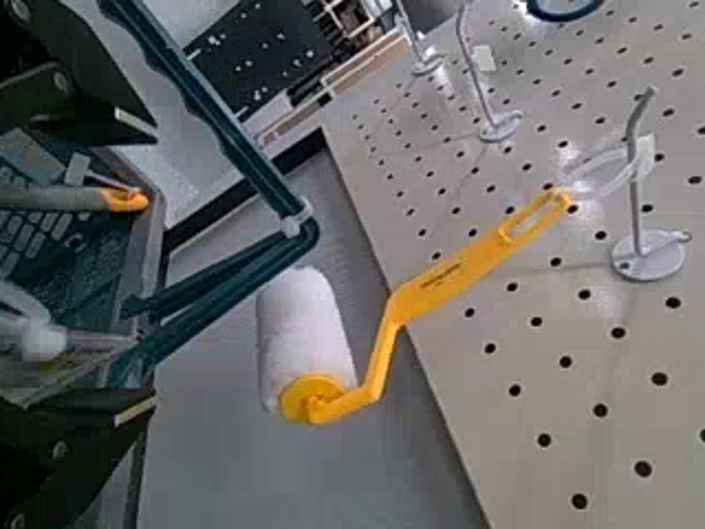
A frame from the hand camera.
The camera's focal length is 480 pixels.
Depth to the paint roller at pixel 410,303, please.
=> 21.4 centimeters
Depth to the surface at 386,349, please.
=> 20.3 centimeters
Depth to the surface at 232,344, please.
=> 43.9 centimeters
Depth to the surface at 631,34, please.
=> 36.7 centimeters
